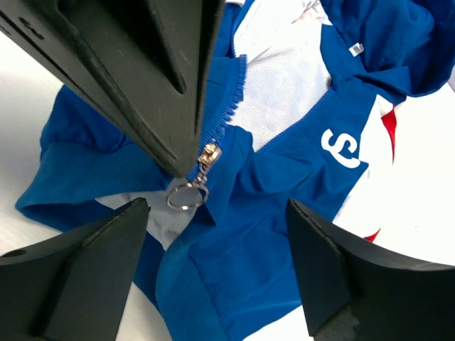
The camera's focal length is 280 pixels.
Query: you're the gripper. is the metal zipper slider less than 3 inches from your fingertips? True or false?
Result: True.
